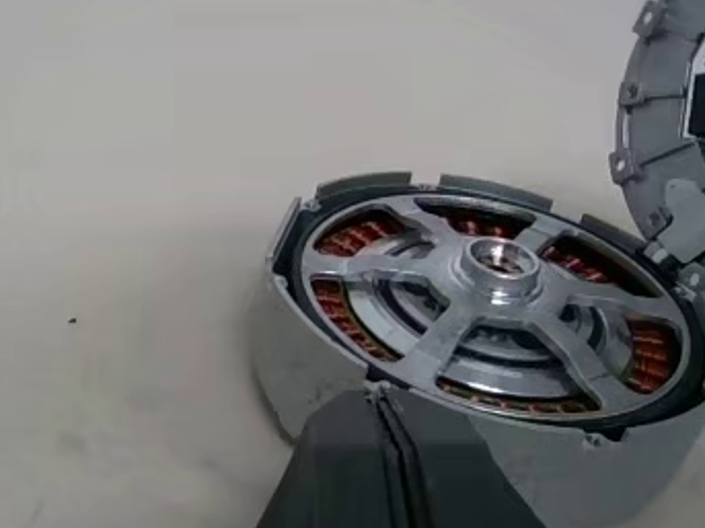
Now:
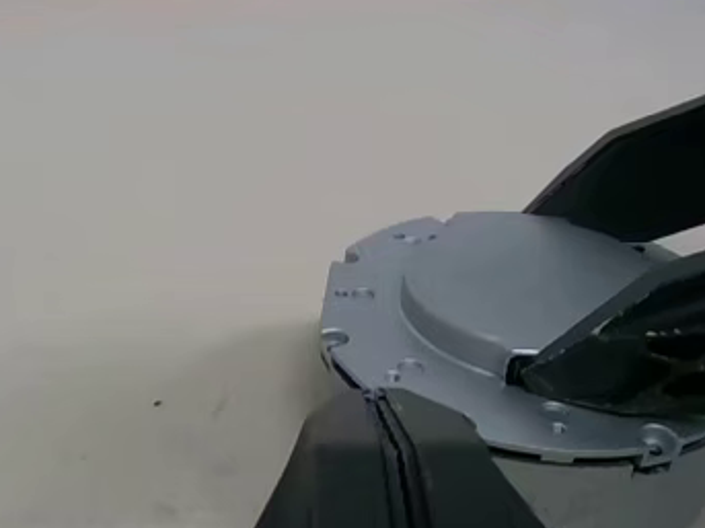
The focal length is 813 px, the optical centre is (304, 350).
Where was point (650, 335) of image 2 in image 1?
moved
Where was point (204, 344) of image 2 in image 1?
[133, 262]
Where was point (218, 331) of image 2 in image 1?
[150, 251]
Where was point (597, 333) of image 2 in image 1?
moved
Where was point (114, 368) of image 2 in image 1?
[27, 279]
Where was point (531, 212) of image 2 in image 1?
moved
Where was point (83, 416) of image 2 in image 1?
out of view
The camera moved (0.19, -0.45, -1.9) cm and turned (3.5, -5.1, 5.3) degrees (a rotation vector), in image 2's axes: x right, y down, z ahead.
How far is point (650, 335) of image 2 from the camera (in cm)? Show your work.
Same point in image 1: it moved, so can't triangulate
Depth by eye ≈ 13.1 cm
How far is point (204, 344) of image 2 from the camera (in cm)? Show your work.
Same point in image 1: (133, 262)
Lens distortion: small
With the camera's turn undone = (133, 262) rotated by (-3.5, 5.1, -5.3) degrees = (203, 325)
Disparity in y = 325 - 344 = -19 px
Pixels from centre = 325 - 350 = -25 px
Depth = (focal length · move down - pixels from centre · move ahead) / disparity = (813 · (-0.45) - (-25) · (-1.9)) / (-19) = (-365.85 - 47.5) / (-19) = -413.35 / (-19) = 21.8 cm
